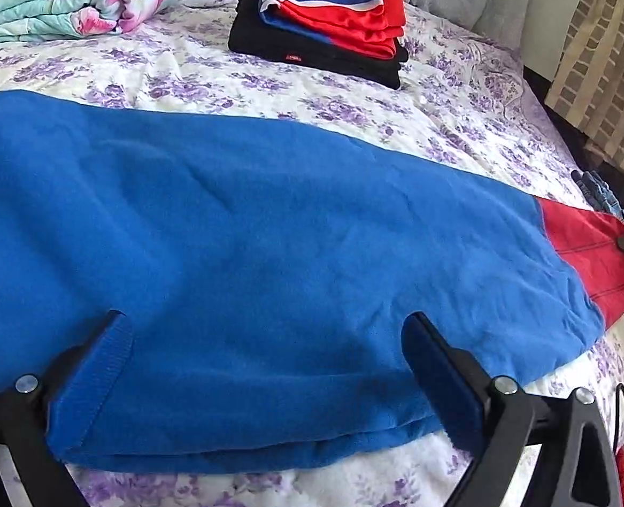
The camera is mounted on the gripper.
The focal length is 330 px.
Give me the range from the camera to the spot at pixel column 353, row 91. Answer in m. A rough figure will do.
roughly 0.37 meters
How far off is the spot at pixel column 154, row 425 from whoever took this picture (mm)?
roughly 80 millimeters
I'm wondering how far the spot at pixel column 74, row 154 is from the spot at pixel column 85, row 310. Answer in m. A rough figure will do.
roughly 0.06 meters
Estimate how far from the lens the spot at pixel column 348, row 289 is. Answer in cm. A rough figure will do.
roughly 14 centimeters
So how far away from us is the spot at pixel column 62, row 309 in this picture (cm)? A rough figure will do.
roughly 9 centimeters
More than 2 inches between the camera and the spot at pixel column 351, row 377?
yes
